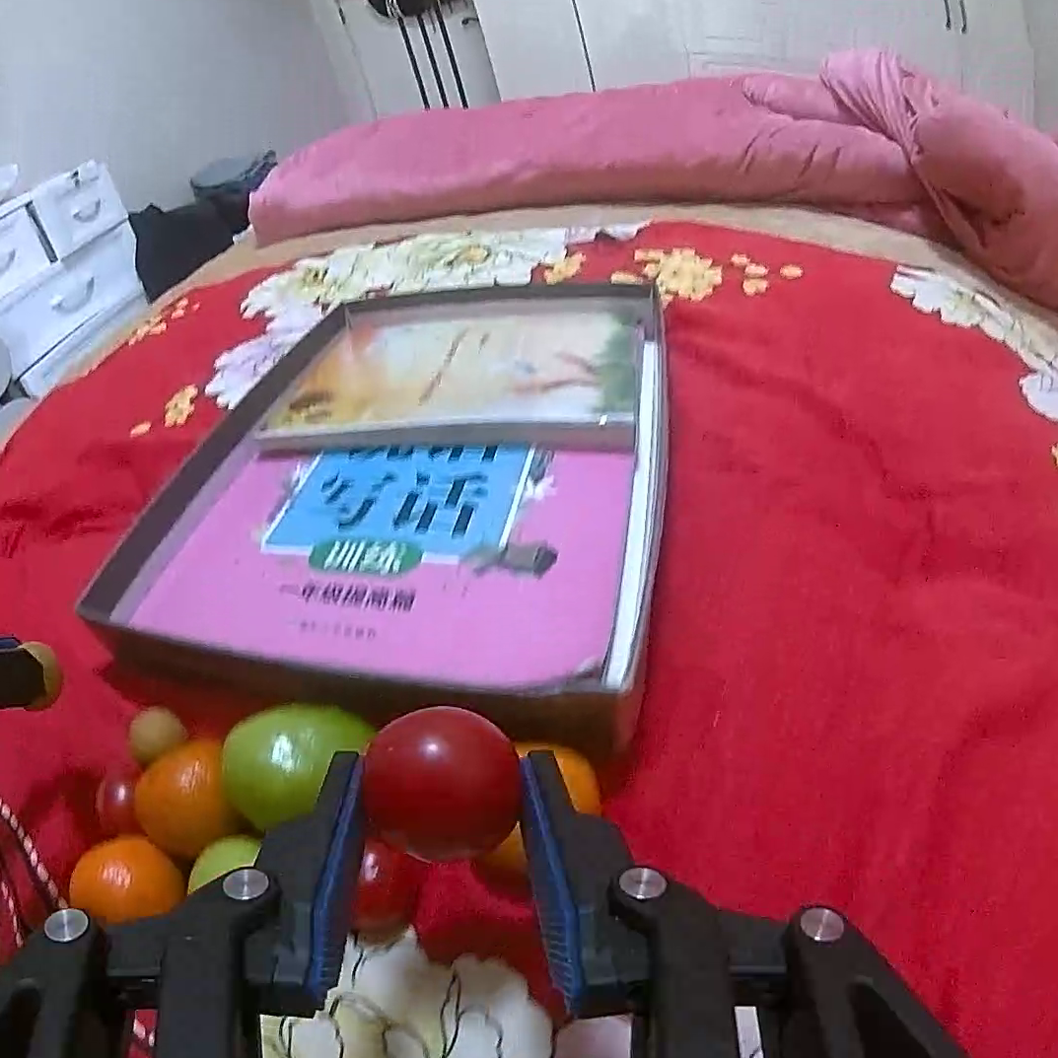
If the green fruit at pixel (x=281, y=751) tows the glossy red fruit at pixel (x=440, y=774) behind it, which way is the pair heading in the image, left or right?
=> Left.
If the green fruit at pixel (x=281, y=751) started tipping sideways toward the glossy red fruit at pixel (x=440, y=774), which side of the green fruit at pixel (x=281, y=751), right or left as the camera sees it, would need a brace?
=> Right.
